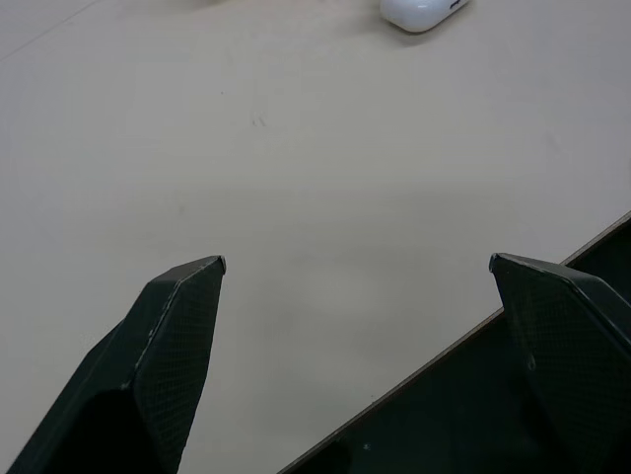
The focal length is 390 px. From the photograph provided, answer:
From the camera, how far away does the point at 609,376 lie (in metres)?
0.06

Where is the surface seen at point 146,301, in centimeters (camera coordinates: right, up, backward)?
(-2.9, -1.1, -6.9)

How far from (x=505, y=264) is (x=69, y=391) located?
0.314ft

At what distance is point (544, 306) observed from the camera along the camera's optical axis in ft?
0.26

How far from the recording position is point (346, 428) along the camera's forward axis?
0.473 feet

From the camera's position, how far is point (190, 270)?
8.4cm

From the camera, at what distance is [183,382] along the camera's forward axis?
0.07 metres

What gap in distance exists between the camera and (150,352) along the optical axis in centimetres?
6.0

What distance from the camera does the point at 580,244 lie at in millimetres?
155

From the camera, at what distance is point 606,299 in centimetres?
6.5

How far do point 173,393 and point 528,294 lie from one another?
77 mm

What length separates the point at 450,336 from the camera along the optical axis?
0.14 m

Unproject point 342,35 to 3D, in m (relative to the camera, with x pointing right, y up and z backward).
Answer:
(0.019, 0.120, -0.222)

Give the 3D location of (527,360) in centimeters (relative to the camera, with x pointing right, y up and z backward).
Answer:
(4.9, -2.7, -8.4)

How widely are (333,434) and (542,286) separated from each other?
0.320 feet
